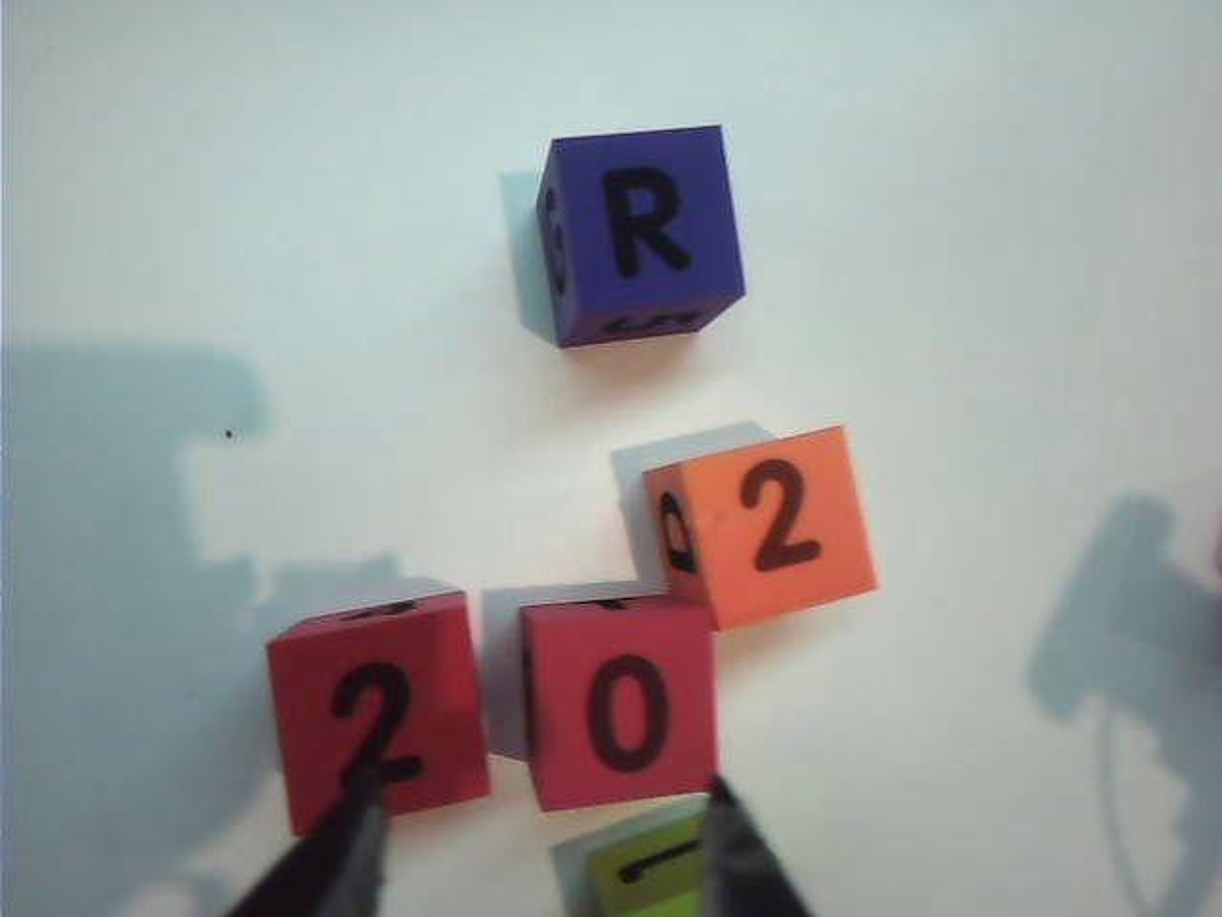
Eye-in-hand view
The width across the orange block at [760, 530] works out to 6.3 cm.
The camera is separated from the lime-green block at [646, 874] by 25.7 cm.
